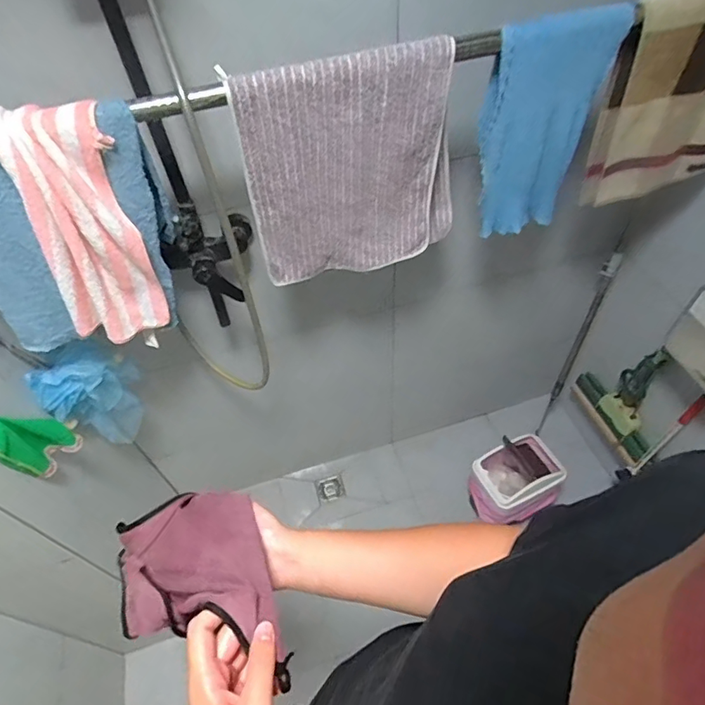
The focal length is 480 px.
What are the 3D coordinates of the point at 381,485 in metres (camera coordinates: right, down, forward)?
(0.106, 0.481, 1.738)

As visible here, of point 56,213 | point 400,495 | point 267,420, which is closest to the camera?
point 56,213

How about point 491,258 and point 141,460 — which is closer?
point 491,258

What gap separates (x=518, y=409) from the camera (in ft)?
5.659

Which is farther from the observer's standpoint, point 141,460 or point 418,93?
point 141,460

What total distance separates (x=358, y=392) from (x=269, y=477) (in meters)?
0.441

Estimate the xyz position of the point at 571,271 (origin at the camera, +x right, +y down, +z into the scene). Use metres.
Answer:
(0.577, -0.214, 1.269)

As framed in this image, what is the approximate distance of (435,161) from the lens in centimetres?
79.8

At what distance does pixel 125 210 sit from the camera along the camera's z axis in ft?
2.304

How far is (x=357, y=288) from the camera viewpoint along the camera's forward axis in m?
1.337

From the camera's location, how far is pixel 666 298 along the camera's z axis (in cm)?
130.6

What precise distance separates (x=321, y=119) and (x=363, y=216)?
7.13 inches

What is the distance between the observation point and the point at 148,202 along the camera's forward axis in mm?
707

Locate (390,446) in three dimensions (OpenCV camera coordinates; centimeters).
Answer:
(14.2, 35.1, 181.0)

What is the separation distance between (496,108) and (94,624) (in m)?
1.351

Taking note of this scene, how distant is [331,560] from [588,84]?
76.2 centimetres

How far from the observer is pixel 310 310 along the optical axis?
1.370 meters

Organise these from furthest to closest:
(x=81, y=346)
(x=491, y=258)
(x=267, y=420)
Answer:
(x=267, y=420)
(x=491, y=258)
(x=81, y=346)

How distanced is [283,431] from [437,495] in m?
0.632

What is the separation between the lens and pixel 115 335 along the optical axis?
0.803 metres

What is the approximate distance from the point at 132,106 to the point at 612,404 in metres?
1.430

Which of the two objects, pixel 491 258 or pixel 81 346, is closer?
pixel 81 346

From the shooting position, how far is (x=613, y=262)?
1.222 metres
